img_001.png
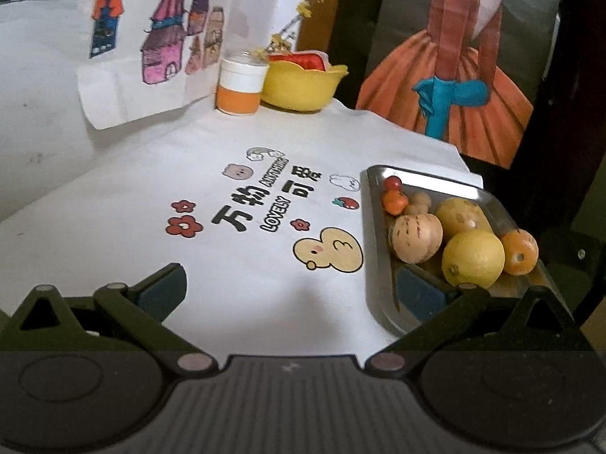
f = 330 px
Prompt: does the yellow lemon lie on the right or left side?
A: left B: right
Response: B

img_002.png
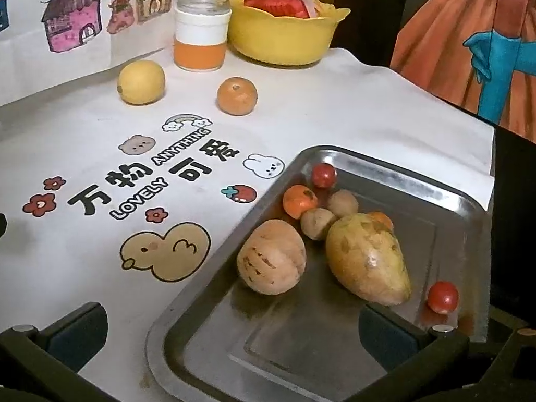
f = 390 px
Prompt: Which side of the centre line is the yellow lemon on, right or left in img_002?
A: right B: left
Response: B

